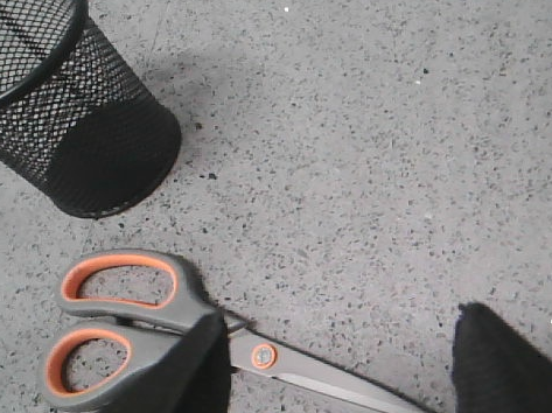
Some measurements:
**Shift the hand to face the scissors at <257, 354>: how much over and up or down?
(a) 4 cm to the right, then 8 cm down (b) 4 cm to the left, then 8 cm up (c) 4 cm to the right, then 8 cm up (d) 4 cm to the left, then 8 cm down**
(d)

**Would a 20 cm advance of the TCP along its approach vector fall short of the scissors at <257, 354>?
(a) Yes (b) No**
(b)

